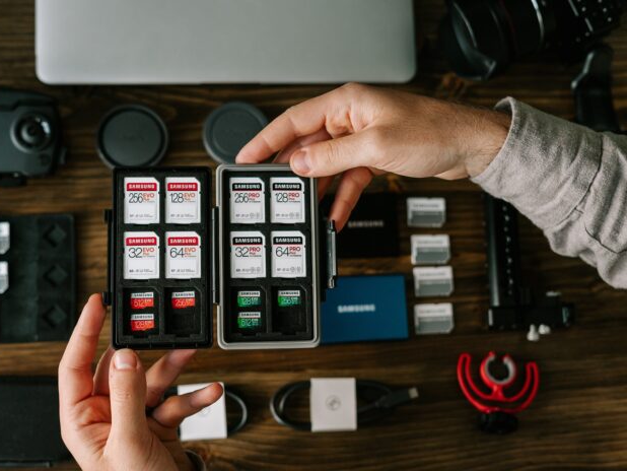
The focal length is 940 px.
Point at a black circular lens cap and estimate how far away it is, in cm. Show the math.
Position in the image: (132, 137)
Endpoints: (97, 137), (167, 136)
Span in pixels = sqrt((167 - 97)**2 + (137 - 136)**2) = 70 px
Real span ~ 5.8 cm
Distance = focal length * real span / span in pixels = 940 * 5.8 / 70 = 77.9 cm
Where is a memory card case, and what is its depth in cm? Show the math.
Position in the image: (217, 274)
Endpoints: (108, 254), (335, 262)
Span in pixels = sqrt((335 - 108)**2 + (262 - 254)**2) = 227 px
Real span ~ 16.2 cm
Distance = focal length * real span / span in pixels = 940 * 16.2 / 227 = 67.1 cm
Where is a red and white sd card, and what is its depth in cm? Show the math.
Position in the image: (183, 255)
Endpoints: (183, 232), (184, 278)
Span in pixels = sqrt((184 - 183)**2 + (278 - 232)**2) = 46 px
Real span ~ 3.2 cm
Distance = focal length * real span / span in pixels = 940 * 3.2 / 46 = 65.4 cm
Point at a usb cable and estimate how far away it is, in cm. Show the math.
Position in the image: (366, 396)
Endpoints: (269, 407), (418, 396)
Span in pixels = sqrt((418 - 269)**2 + (407 - 396)**2) = 149 px
Real span ~ 12.2 cm
Distance = focal length * real span / span in pixels = 940 * 12.2 / 149 = 77.0 cm
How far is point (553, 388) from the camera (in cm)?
79.0
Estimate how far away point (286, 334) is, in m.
0.67
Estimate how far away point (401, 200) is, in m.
0.80
